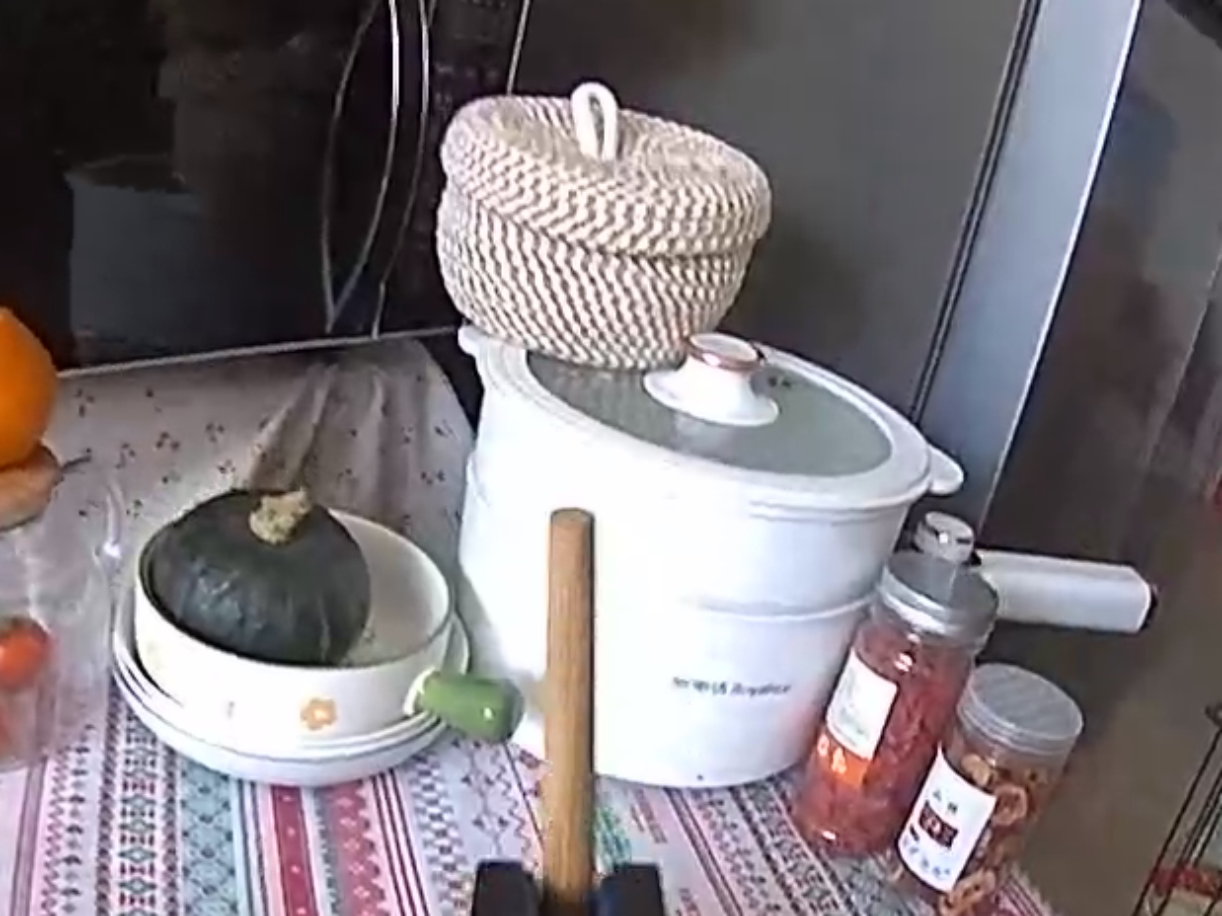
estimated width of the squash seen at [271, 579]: 0.103 m
